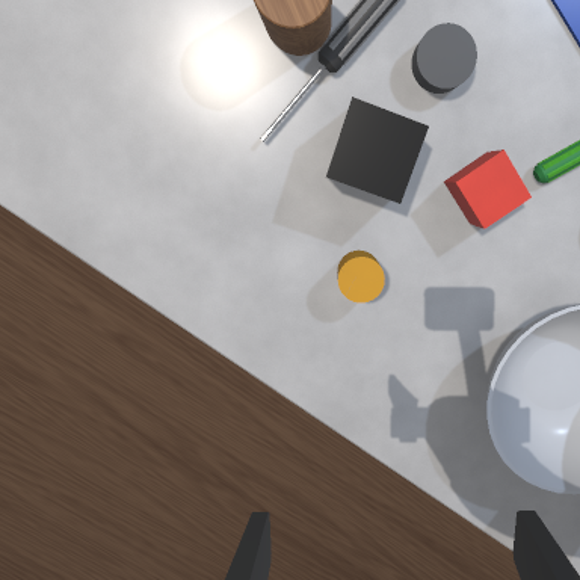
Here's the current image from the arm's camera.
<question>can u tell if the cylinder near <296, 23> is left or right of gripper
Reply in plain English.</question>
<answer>Confirmed: left.</answer>
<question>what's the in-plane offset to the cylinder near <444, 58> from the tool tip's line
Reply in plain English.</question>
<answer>Correction is 0.053m to the right and 0.152m up.</answer>
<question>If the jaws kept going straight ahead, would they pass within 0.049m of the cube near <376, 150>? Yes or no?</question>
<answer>No.</answer>
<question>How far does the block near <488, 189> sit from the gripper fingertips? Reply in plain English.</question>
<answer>That's about 0.265m.</answer>
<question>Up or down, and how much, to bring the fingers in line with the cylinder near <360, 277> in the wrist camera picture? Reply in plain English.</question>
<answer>Jog 0.006m up.</answer>
